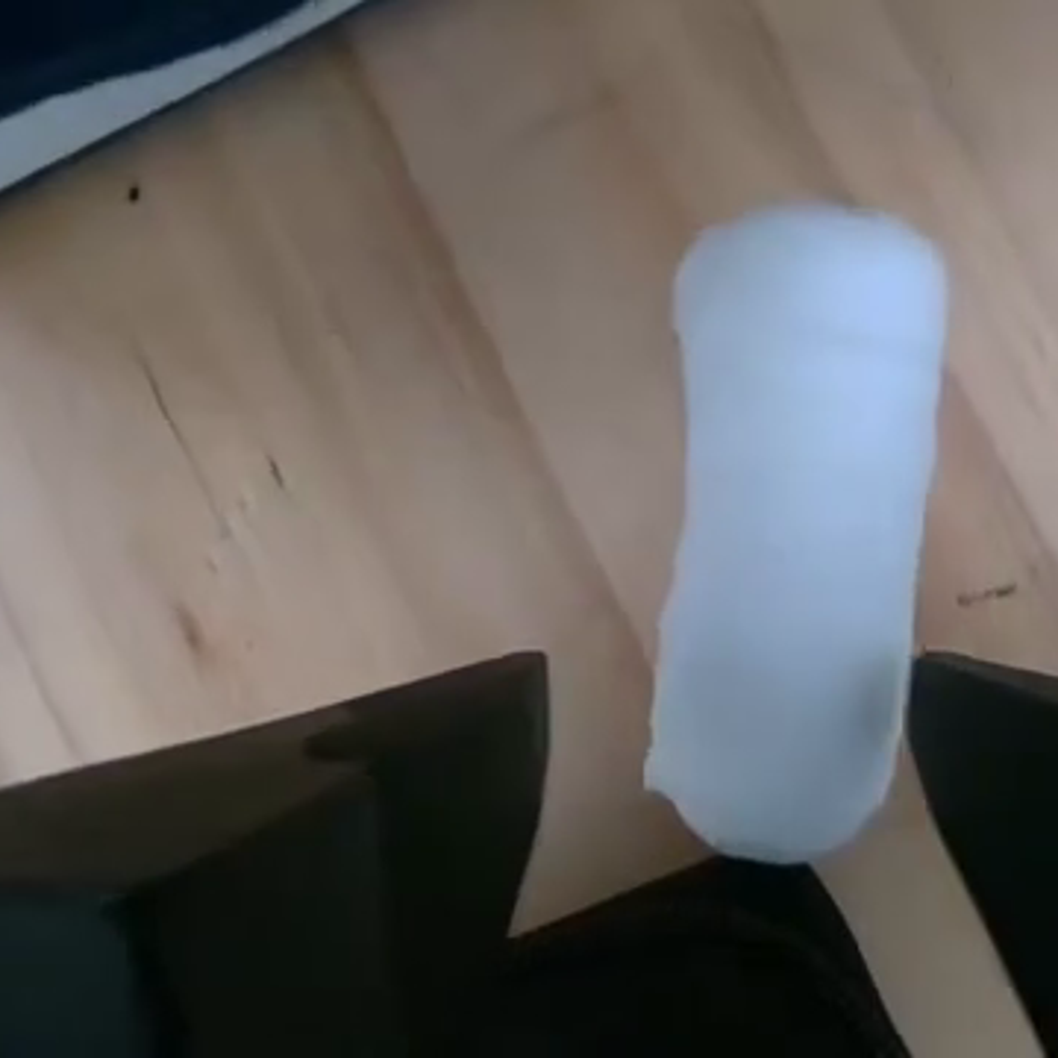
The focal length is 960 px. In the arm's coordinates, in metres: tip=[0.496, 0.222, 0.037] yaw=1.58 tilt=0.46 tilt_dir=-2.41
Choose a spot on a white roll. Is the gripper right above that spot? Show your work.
White roll: at (797, 530)
Going straight down, the gripper lands at: (742, 700)
Error right in the image ≈ 0.006 m
Error up in the image ≈ 0.020 m
Image right, in the arm's axes = (cos(yaw), sin(yaw)) = (cos(1.58), sin(1.58)) = (-0.009, 1.000)
Image up, in the arm's axes = (-sin(yaw), cos(yaw)) = (-1.000, -0.009)
Move = error right × image right + error up × image up = 0.006 × (-0.009, 1.000) + 0.020 × (-1.000, -0.009) = (-0.020, 0.006) m
Target = tip + move = (0.496, 0.222) + (-0.020, 0.006) = (0.476, 0.228) m
Distance to move = √((-0.020)² + 0.006²) = 0.021 m
Lined up (within 0.02 m)? 0.021 ≥ 0.02, so no
